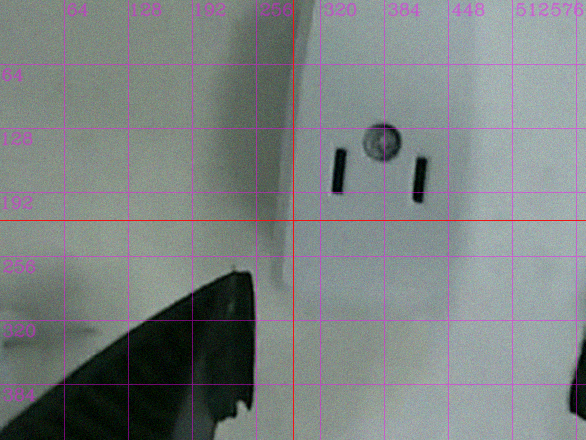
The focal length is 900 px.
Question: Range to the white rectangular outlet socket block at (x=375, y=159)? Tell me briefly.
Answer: Maybe 0.135 metres.

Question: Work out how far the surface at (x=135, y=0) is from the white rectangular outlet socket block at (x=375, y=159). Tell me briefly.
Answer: Estimated: 0.050 metres.

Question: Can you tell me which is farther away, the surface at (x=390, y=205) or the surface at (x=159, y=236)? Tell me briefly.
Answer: the surface at (x=159, y=236)

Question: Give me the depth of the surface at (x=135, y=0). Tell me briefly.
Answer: The camera is 0.150 metres from the surface at (x=135, y=0).

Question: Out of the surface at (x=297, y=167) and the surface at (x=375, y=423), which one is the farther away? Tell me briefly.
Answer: It would be the surface at (x=375, y=423).

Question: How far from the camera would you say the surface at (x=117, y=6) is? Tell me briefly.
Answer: About 0.150 metres.

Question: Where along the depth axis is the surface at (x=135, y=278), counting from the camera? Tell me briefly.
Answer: Roughly 0.161 metres from the viewpoint.

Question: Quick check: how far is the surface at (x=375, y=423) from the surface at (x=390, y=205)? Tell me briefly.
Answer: Roughly 0.049 metres in a straight line.

